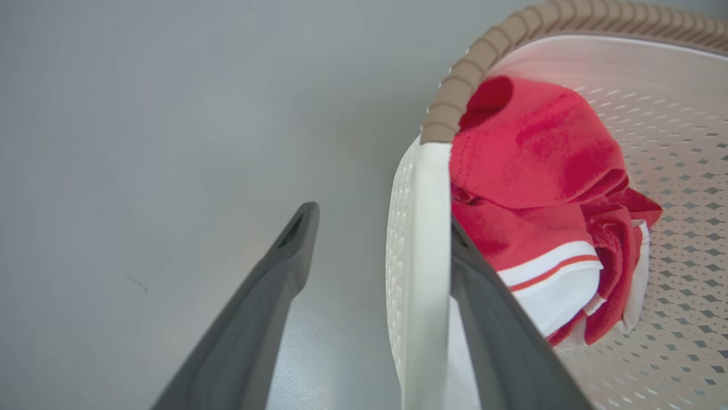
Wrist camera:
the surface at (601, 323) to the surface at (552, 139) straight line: 14 cm
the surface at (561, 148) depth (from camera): 12 cm
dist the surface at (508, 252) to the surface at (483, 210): 2 cm
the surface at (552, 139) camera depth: 12 cm
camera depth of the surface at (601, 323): 17 cm
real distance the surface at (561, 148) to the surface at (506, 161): 3 cm
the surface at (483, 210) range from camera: 12 cm
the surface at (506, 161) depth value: 12 cm
